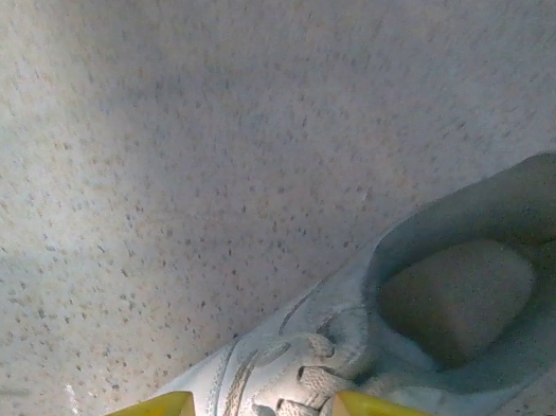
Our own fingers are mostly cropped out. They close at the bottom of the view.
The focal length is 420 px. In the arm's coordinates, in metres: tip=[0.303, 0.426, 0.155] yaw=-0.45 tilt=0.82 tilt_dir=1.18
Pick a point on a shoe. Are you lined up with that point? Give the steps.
Shoe: at (451, 311)
Going straight down, the gripper lands at: (272, 412)
Error right in the image: about 0.098 m
Error up in the image: about 0.053 m
Image right, in the arm's axes = (cos(yaw), sin(yaw)) = (cos(-0.45), sin(-0.45)) = (0.900, -0.435)
Image up, in the arm's axes = (-sin(yaw), cos(yaw)) = (0.435, 0.900)
Move = error right * image right + error up * image up = 0.098 * (0.900, -0.435) + 0.053 * (0.435, 0.900) = (0.111, 0.005) m
Target = tip + move = (0.303, 0.426) + (0.111, 0.005) = (0.414, 0.431) m
Length of the move = sqrt(0.111^2 + 0.005^2) = 0.111 m
Lined up (within 0.02 m)? 0.111 >= 0.02, so no
